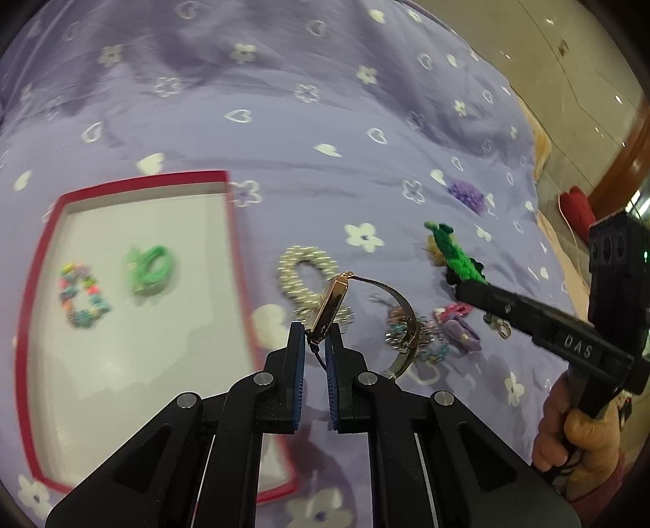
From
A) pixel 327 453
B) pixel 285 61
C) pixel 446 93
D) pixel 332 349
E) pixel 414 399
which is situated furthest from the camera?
pixel 446 93

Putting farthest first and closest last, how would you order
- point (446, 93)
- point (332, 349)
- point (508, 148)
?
1. point (508, 148)
2. point (446, 93)
3. point (332, 349)

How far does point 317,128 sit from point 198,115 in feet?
0.608

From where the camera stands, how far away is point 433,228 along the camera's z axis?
6.94 inches

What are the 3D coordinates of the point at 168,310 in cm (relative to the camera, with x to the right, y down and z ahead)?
(-11.4, 3.4, 17.1)

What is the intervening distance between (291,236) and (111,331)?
187mm

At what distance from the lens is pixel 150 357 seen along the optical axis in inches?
5.78

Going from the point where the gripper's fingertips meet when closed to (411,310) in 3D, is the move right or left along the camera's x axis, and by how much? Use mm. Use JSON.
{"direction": "right", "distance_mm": 59}

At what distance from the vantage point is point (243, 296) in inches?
7.70

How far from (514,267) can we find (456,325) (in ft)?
0.787

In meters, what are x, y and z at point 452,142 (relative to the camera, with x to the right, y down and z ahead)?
(0.331, -0.298, 0.479)

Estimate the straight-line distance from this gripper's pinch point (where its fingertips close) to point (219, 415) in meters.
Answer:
0.072

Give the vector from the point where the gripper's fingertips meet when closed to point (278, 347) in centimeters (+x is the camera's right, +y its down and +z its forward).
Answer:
(-2.6, 2.5, 4.9)

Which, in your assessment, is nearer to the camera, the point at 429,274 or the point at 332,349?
the point at 332,349

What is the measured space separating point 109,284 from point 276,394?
7.43 inches

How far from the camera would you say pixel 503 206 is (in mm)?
536

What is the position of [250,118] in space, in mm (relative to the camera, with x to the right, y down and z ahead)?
(-93, -219, 314)

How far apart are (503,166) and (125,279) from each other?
33.51 inches

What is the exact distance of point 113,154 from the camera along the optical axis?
0.759 ft

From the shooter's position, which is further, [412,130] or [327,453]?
[412,130]

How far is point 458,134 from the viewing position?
0.465m

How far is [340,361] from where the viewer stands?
3.51 inches

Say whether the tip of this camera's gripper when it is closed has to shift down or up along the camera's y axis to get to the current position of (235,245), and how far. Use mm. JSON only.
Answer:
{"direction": "up", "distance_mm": 53}

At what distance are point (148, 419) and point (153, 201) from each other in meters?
0.212

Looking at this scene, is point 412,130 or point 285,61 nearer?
point 285,61

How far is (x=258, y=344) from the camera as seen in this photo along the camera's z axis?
0.579 feet

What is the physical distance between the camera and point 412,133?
0.446 m
